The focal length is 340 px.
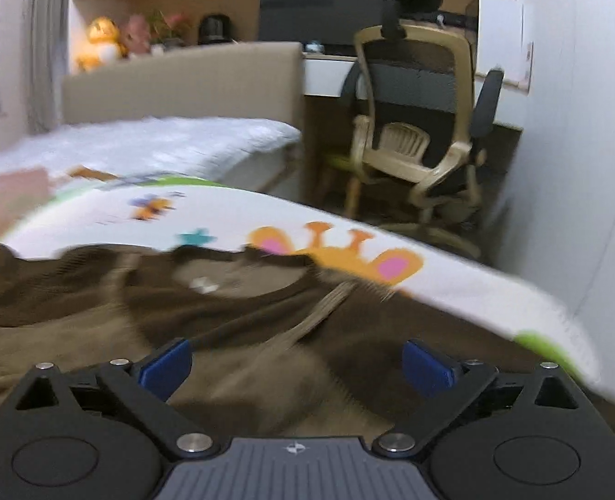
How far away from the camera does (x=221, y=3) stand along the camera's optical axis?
158.9 cm

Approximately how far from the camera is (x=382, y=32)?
88.2cm

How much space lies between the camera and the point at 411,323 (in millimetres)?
230

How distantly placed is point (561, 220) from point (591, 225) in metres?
0.173

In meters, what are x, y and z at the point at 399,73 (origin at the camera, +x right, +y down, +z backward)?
(0.349, -0.663, -1.154)

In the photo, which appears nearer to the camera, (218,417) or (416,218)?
(218,417)

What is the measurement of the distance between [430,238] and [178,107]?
47.88 inches

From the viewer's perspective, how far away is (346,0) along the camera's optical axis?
1.356 metres

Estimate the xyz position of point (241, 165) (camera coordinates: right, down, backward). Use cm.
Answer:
(-17.2, -22.1, -88.2)

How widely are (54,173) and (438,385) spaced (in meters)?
0.934

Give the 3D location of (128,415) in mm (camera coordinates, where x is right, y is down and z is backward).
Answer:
(-40, 37, -63)

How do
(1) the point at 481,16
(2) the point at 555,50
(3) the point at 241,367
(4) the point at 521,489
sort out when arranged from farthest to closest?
(1) the point at 481,16, (2) the point at 555,50, (3) the point at 241,367, (4) the point at 521,489

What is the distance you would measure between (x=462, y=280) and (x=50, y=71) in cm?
291.5

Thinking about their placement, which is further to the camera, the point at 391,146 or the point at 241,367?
the point at 391,146

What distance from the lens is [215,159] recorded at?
0.779 m

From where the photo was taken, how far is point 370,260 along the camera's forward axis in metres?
0.330

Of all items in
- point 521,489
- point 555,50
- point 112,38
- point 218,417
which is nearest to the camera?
point 521,489

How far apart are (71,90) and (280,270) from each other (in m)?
2.014

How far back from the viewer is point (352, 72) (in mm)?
1175

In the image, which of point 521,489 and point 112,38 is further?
point 112,38

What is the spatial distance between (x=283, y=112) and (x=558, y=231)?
1.066 metres

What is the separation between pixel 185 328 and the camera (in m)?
0.209

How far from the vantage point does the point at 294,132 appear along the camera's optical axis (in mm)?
1214
